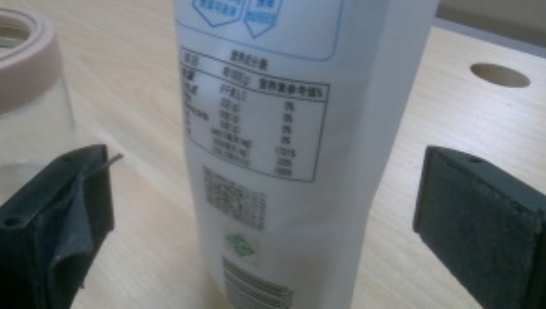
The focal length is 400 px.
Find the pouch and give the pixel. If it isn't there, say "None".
<279, 128>
